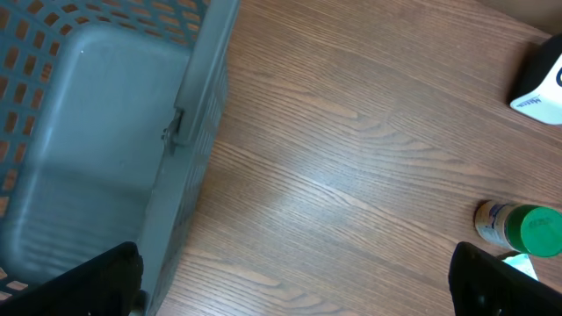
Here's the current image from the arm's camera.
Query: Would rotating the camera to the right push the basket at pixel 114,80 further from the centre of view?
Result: yes
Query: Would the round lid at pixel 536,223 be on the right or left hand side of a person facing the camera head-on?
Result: left
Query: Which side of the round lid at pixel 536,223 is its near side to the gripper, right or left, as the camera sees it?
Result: left
